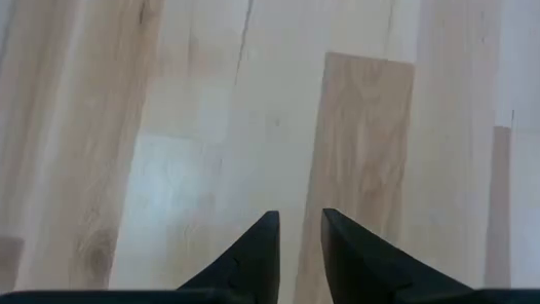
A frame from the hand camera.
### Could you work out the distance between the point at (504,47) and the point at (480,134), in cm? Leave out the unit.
5.0

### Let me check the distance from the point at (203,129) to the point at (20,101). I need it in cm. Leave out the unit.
9.5

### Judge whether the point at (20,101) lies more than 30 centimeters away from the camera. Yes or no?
no

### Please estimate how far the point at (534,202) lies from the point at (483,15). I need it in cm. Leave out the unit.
10.2

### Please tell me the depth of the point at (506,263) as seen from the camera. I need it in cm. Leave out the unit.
16.0

